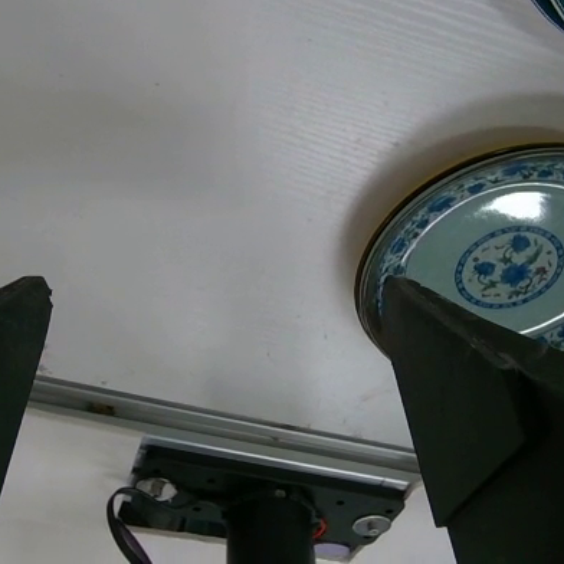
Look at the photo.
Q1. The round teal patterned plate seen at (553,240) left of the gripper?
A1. No.

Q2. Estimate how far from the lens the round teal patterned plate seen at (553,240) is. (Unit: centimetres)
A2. 27.2

